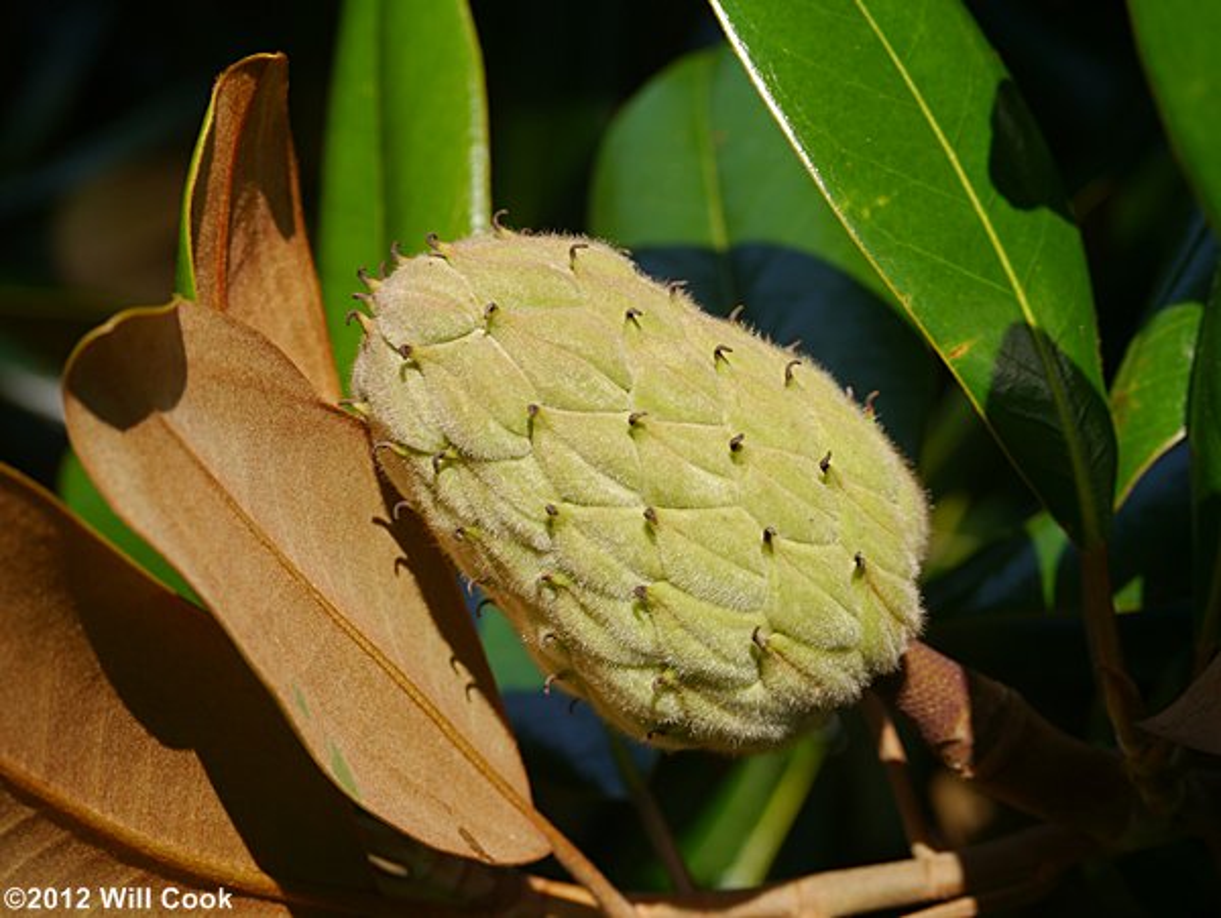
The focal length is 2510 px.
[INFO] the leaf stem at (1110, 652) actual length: 3.0 centimeters
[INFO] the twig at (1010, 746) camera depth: 33.8 centimeters
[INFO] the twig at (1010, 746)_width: 1.3 centimeters
